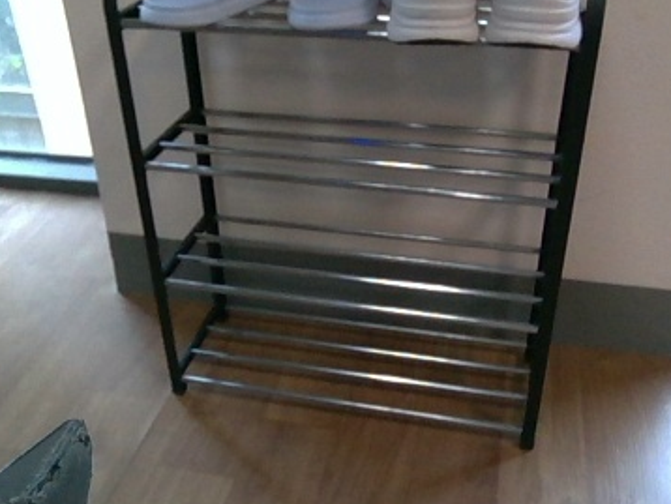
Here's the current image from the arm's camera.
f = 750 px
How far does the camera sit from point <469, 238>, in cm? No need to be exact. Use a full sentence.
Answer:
Along the camera's viewing axis, point <469, 238> is 113 centimeters out.
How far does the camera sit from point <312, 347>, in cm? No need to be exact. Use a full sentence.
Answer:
Measured from the camera, point <312, 347> is 114 centimeters away.
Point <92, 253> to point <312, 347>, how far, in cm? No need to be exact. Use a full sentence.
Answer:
Point <92, 253> and point <312, 347> are 55 centimeters apart.
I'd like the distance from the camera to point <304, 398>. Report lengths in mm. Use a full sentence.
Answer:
The depth of point <304, 398> is 1042 millimeters.
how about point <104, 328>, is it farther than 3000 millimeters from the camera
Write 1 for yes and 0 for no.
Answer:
0
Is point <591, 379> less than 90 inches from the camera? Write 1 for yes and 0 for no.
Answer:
1
